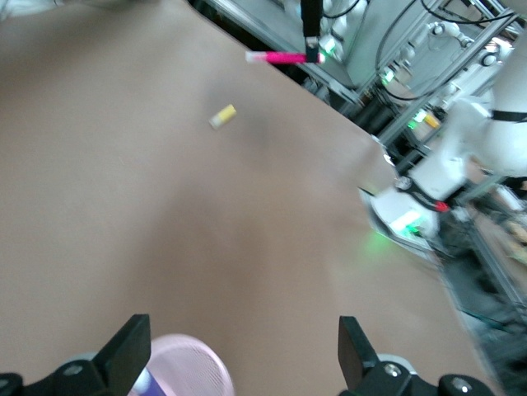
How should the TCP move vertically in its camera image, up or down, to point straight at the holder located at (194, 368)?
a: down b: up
a
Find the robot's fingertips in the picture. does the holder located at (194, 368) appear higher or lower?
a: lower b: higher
a
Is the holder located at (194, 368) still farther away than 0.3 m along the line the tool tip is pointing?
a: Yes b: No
b
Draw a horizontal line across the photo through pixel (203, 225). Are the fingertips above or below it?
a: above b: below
b
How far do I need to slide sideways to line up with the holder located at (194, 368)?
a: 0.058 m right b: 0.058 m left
b
